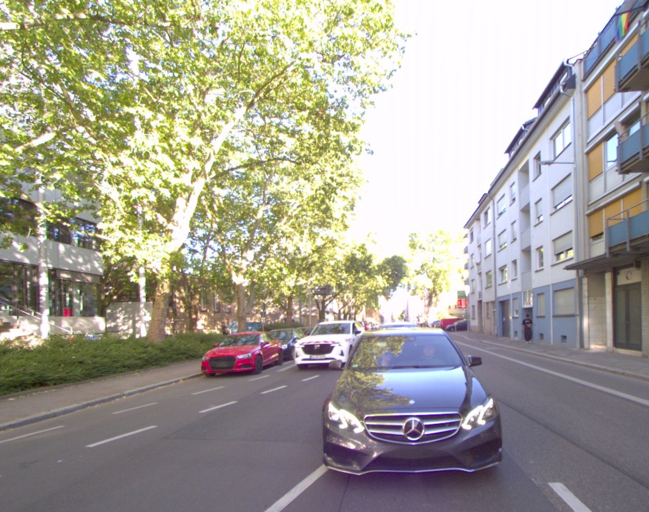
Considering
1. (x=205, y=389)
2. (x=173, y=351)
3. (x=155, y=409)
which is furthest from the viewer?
(x=173, y=351)

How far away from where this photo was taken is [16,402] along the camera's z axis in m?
9.53

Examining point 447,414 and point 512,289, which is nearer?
point 447,414

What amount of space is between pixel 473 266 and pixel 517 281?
1545 cm

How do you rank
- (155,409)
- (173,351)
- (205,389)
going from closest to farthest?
(155,409)
(205,389)
(173,351)

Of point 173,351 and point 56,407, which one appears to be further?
point 173,351

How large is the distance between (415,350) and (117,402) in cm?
798

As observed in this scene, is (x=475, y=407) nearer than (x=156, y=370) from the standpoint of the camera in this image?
Yes

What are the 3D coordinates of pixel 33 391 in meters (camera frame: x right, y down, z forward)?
(-6.99, 3.46, 10.29)

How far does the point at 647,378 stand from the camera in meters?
8.23

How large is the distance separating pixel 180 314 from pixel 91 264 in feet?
52.4

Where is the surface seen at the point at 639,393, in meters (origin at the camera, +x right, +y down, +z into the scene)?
(7.13, 3.02, 7.04)

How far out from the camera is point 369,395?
3.83 meters

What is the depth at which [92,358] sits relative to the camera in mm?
12402

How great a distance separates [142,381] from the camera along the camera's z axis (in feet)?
40.6

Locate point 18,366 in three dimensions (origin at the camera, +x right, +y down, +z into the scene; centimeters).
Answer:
(-722, 281, 1030)

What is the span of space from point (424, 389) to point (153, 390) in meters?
9.39

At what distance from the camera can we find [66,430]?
284 inches

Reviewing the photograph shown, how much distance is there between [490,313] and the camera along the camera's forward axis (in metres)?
32.3

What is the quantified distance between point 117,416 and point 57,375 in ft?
13.7

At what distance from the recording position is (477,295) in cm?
3813

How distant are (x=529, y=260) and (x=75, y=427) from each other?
83.0 feet

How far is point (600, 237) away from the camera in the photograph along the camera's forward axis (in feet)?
49.8
